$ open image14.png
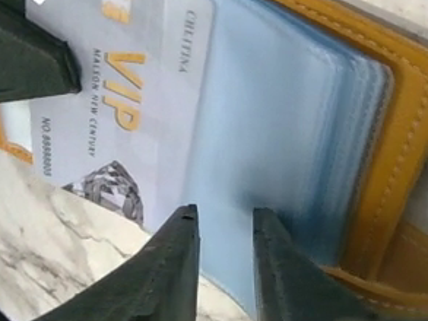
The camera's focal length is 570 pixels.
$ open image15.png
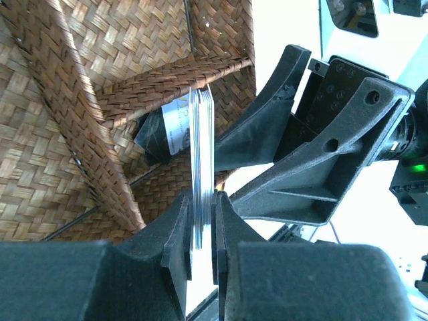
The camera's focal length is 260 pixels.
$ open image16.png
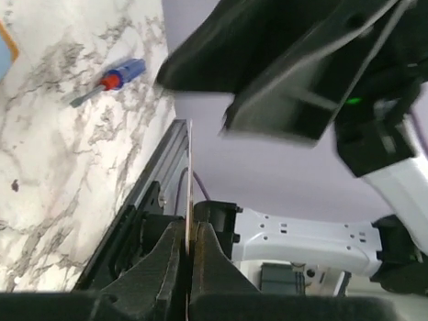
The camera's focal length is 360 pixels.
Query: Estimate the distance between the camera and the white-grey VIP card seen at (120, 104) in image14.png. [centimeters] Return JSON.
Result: {"answer_cm": 16.5}
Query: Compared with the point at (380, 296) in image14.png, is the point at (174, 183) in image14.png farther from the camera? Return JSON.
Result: {"answer": true}
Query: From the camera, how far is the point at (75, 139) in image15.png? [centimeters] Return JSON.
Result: {"answer_cm": 17.7}
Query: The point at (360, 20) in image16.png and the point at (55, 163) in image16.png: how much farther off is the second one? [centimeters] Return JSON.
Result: {"answer_cm": 16.3}
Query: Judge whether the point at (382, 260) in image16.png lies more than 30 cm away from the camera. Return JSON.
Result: {"answer": true}
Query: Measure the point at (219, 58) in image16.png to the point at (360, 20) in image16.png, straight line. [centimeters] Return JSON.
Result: {"answer_cm": 6.7}
